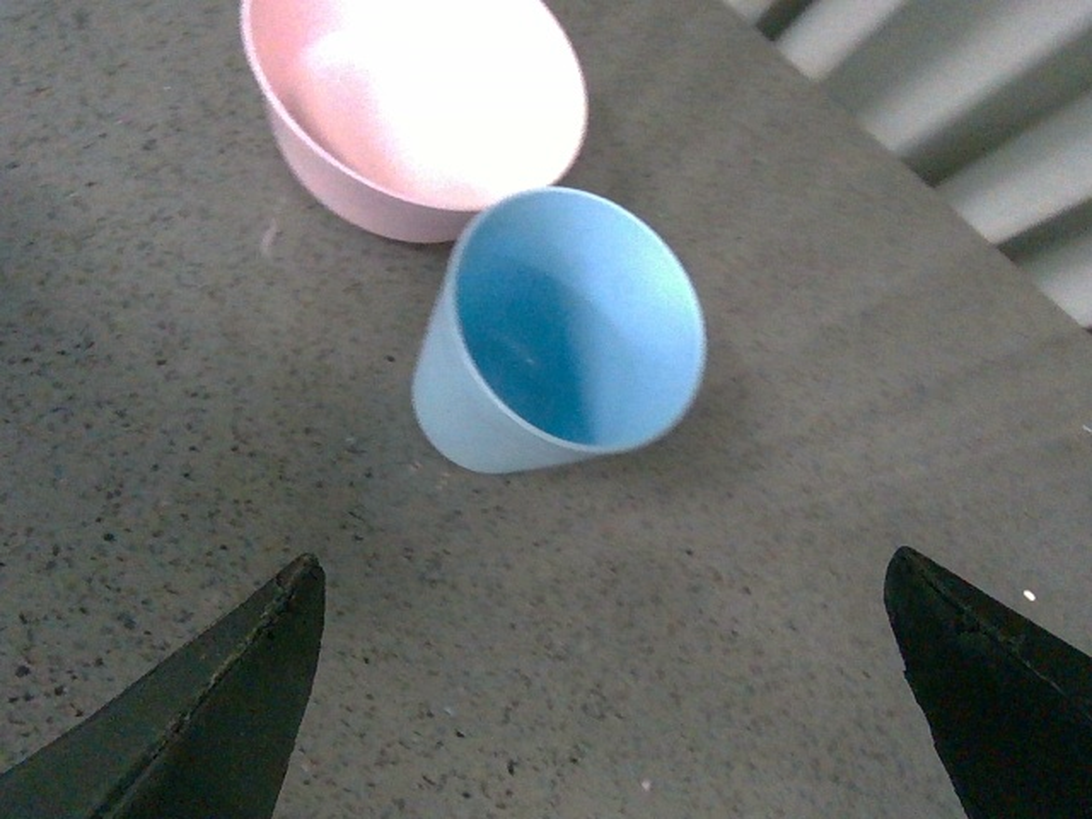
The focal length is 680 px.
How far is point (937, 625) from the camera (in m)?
0.087
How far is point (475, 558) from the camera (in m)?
0.234
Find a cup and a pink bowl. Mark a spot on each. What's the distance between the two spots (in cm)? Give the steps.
Cup: pixel (558, 311), depth ≈ 23.3 cm
Pink bowl: pixel (418, 111), depth ≈ 27.6 cm
Offset in the image plane ≈ 10.5 cm
Depth offset = 27.6 − 23.3 = 4.3 cm
Distance = √(offset in the image plane² + depth offset²) = √(10.5² + 4.3²) = 11.3 cm
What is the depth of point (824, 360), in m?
0.342
